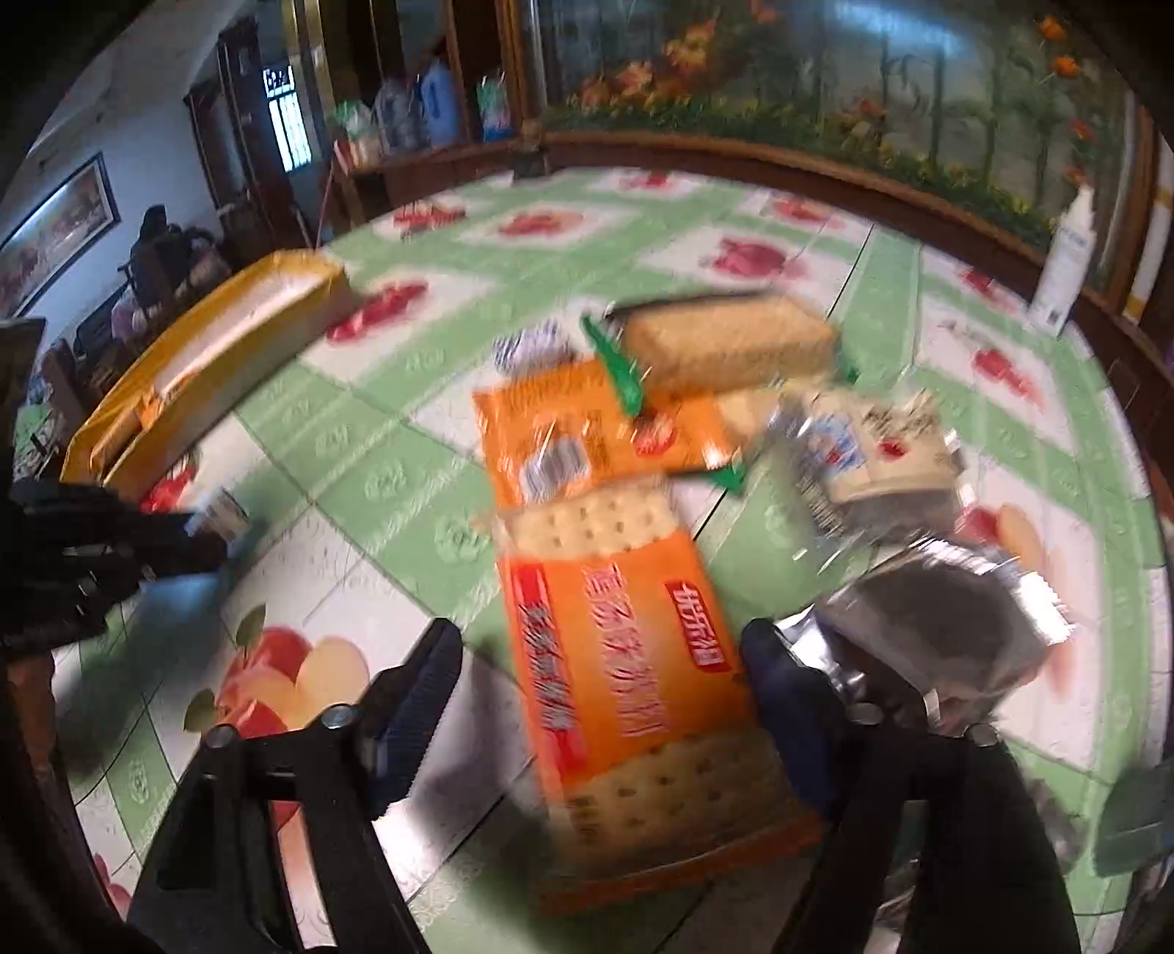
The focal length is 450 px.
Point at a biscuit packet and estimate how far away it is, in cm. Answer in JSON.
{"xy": [662, 780], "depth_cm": 8.8}
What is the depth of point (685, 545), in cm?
12.5
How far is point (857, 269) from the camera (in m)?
0.291
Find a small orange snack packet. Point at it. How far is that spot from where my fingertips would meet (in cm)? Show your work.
Where the fingertips would meet: at (602, 630), depth: about 12.9 cm
Small orange snack packet: at (556, 432), depth: about 15.7 cm
Ahead = object depth - fingertip depth = 15.7 - 12.9 = 2.8 cm
Right of the fingertips: about -1.6 cm
Down from the fingertips: about -6.2 cm
Distance = sqrt(ahead^2 + right^2 + down^2) = sqrt(2.8^2 + (-1.6)^2 + (-6.2)^2) = 7.0 cm
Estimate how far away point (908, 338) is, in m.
0.226
